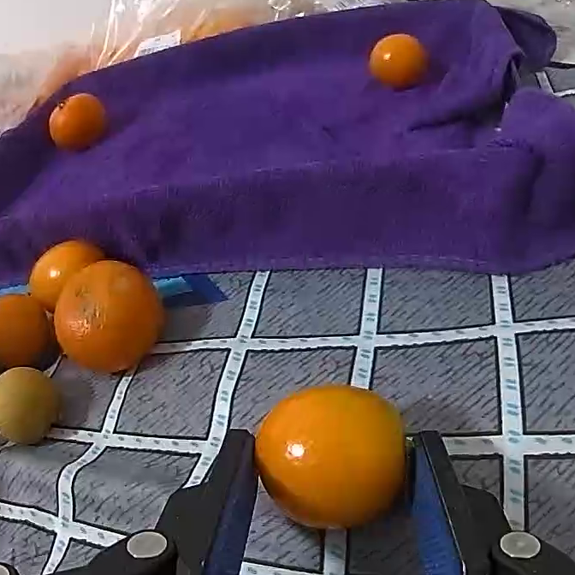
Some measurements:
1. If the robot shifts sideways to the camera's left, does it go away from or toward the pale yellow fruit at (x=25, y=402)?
toward
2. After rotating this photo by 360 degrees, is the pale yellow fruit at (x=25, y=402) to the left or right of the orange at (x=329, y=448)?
left
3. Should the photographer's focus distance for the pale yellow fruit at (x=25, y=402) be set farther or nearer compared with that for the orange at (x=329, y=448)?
farther
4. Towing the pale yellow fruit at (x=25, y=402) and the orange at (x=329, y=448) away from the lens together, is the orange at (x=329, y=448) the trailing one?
yes
